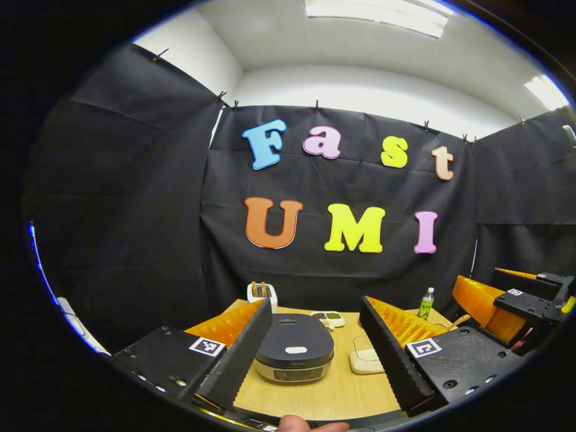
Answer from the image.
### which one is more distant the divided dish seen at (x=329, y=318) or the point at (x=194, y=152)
The point at (x=194, y=152), it's more distant.

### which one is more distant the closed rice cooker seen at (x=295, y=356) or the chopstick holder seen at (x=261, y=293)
The chopstick holder, it's more distant.

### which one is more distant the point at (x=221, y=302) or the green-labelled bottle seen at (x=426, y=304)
The point at (x=221, y=302), it's more distant.

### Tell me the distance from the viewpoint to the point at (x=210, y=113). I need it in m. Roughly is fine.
Estimated at 0.94 meters.

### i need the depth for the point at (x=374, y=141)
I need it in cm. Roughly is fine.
I'd say 99 centimeters.

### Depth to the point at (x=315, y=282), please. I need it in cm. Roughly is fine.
Somewhere near 94 centimeters.

